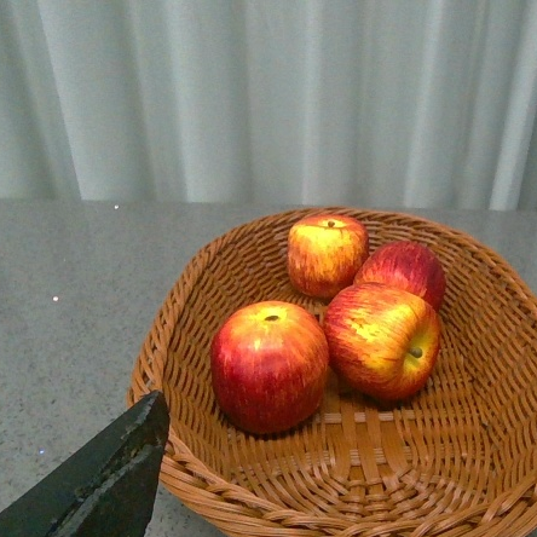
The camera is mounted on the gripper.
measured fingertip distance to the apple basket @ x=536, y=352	8.1 inches
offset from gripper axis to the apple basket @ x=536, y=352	4.6 inches to the right and 3.7 inches down
